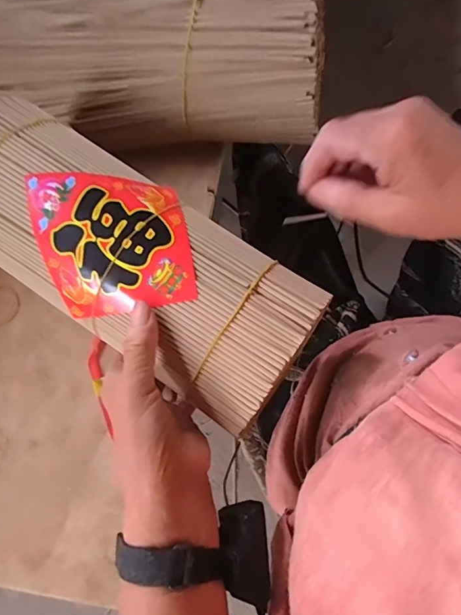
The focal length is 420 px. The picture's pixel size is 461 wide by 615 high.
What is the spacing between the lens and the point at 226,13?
0.41m

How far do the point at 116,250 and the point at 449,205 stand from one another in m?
0.22

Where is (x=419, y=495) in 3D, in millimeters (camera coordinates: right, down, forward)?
(102, 101, 215)

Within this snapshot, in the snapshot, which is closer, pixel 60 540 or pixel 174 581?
pixel 174 581

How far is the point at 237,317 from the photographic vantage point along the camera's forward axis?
305 mm

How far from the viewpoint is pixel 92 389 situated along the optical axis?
414mm

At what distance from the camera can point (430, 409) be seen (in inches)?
10.56

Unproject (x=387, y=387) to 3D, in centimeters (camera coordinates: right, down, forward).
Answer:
(12.5, 6.4, 32.6)

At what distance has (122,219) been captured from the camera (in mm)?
326

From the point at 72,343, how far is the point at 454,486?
14.06 inches

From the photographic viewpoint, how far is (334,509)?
238mm

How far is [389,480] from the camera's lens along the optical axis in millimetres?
232

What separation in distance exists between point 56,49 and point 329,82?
81.6 centimetres

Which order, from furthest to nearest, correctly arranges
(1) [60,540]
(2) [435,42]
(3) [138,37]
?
(2) [435,42] → (3) [138,37] → (1) [60,540]

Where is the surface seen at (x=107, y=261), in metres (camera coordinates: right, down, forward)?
(-0.090, -0.032, 0.319)

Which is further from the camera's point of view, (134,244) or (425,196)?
(134,244)

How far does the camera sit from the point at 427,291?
0.56 metres

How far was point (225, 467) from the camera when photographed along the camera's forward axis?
835mm

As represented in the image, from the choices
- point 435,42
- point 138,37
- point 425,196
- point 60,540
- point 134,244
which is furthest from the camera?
point 435,42

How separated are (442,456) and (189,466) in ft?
0.53

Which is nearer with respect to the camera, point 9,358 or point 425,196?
point 425,196

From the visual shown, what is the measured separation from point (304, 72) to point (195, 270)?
0.22 metres

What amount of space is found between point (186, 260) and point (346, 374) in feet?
0.60
